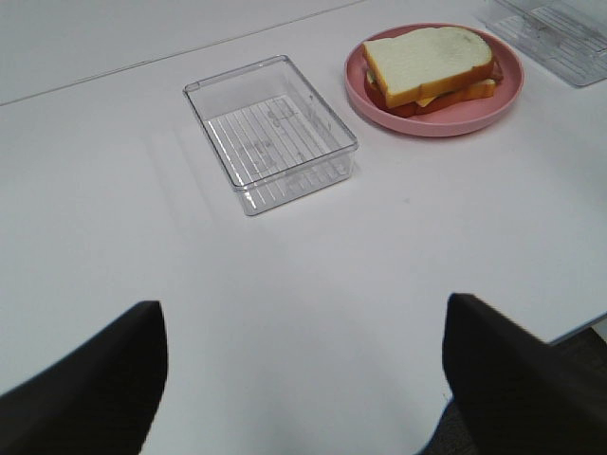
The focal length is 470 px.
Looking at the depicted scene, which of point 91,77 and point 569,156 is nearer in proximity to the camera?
point 569,156

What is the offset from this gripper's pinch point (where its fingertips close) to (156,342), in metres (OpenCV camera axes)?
(-0.034, 0.001, -0.009)

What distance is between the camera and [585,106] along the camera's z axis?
55.0cm

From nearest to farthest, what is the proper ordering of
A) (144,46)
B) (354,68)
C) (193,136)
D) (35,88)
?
(193,136), (354,68), (35,88), (144,46)

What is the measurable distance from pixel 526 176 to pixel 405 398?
0.880 ft

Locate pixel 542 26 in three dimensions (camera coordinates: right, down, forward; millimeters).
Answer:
(297, -224, 584)

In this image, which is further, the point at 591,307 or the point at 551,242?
the point at 551,242

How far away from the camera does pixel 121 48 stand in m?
0.709

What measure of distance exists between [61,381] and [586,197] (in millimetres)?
497

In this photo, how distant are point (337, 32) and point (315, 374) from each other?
1.693 feet

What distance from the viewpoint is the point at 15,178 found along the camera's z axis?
53.6 centimetres

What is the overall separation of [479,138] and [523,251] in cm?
15.4

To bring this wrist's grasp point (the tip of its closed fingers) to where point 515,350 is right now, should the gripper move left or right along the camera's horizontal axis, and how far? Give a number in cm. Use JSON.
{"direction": "right", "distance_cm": 4.0}

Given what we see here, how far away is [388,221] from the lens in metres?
0.458

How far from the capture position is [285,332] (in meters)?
0.388

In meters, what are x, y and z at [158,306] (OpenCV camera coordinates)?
(-0.035, 0.024, 0.115)

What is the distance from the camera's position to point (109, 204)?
499 mm

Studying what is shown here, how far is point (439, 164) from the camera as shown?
0.504m

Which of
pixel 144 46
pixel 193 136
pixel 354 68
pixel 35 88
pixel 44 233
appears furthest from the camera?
pixel 144 46

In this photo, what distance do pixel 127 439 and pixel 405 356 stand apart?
0.995ft

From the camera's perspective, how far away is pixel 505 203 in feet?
1.517

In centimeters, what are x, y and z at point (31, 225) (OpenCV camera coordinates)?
(-27.9, 1.9, 48.7)

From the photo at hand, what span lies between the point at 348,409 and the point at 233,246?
182 millimetres

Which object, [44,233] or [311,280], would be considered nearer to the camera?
[311,280]

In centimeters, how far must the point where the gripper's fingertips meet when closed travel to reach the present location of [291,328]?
27.8

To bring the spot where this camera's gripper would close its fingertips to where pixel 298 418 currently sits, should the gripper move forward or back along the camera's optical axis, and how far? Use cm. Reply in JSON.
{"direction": "forward", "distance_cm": 22.2}

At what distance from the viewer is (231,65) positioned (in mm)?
658
